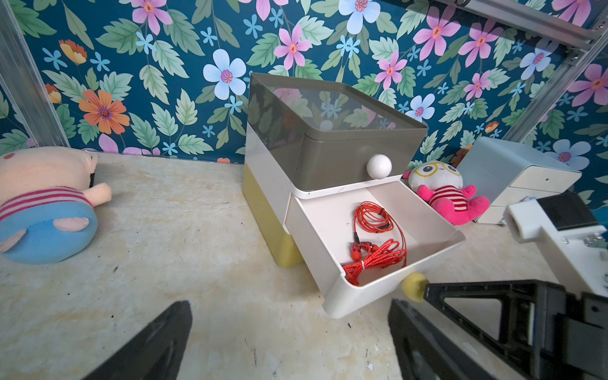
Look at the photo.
(1) On which side of the yellow knob @ (414, 287), right or left as the camera sees it, should a brace go so it doesn't tip when the gripper pushes it sideways?
Solution: right
(2) If the yellow knob @ (414, 287) were pushed to the right in the image, would it end up nearer the photo's centre?
Solution: no
